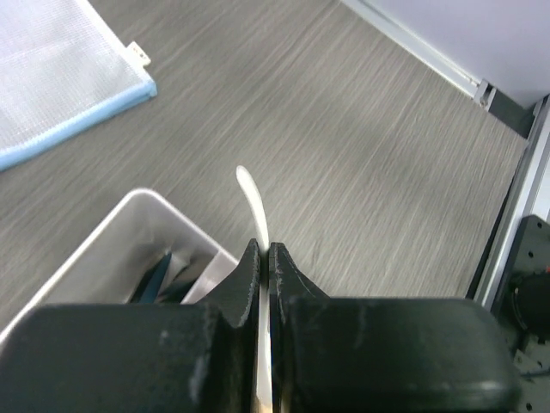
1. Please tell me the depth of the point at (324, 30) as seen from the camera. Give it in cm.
Approx. 39.4 cm.
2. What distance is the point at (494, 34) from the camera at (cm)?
Approx. 43.9 cm.
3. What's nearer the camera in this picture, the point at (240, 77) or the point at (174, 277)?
The point at (174, 277).
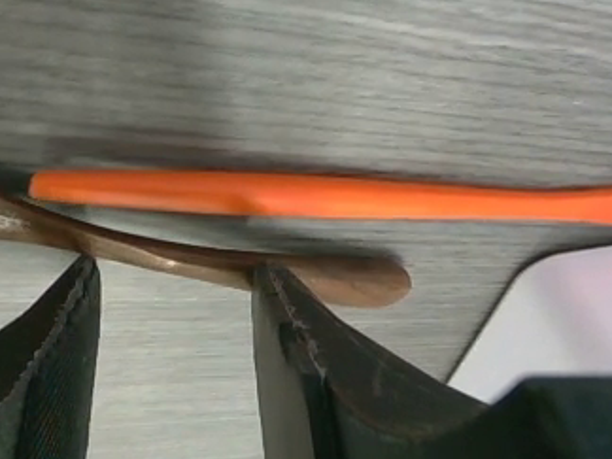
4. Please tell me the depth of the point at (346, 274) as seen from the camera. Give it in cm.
Approx. 17.3 cm.
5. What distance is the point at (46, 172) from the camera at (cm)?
Approx. 12.2 cm.
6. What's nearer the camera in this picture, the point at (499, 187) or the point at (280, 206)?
The point at (280, 206).
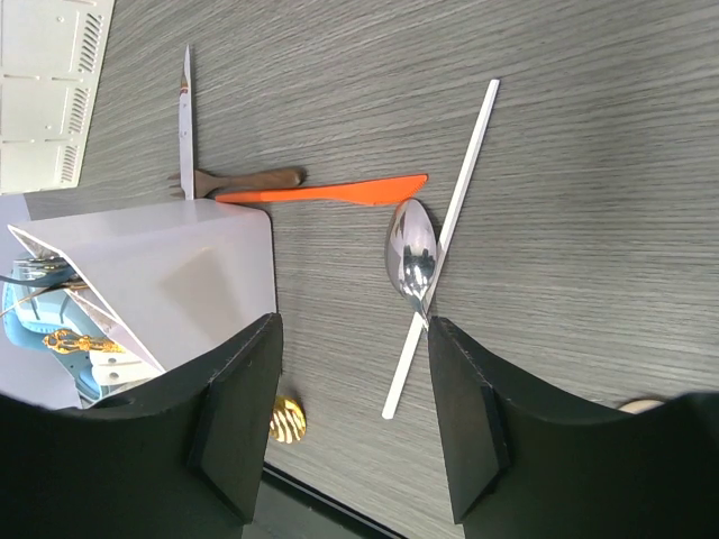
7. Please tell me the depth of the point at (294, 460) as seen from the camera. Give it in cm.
Approx. 38.5 cm.
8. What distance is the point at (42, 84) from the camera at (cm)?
Approx. 39.7 cm.
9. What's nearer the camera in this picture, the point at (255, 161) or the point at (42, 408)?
The point at (42, 408).
